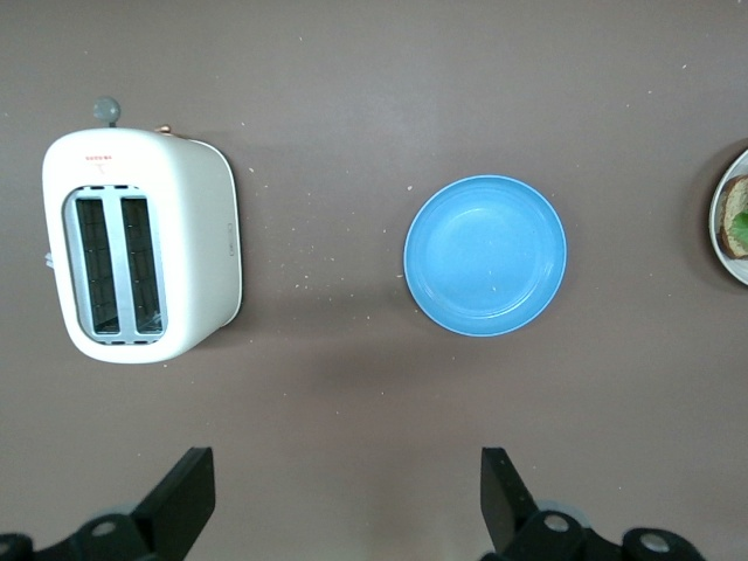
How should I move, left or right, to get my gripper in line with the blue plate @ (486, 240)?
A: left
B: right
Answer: B: right
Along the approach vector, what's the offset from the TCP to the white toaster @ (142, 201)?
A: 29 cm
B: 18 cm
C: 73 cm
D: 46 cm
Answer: A: 29 cm
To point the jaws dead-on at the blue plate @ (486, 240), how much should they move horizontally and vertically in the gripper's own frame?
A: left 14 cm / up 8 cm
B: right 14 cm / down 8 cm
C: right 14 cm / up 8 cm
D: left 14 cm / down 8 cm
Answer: C: right 14 cm / up 8 cm
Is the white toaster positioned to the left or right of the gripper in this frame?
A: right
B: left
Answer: B: left
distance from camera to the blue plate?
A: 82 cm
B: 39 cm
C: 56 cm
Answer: C: 56 cm
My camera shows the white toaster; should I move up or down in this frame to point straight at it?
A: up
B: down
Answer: A: up
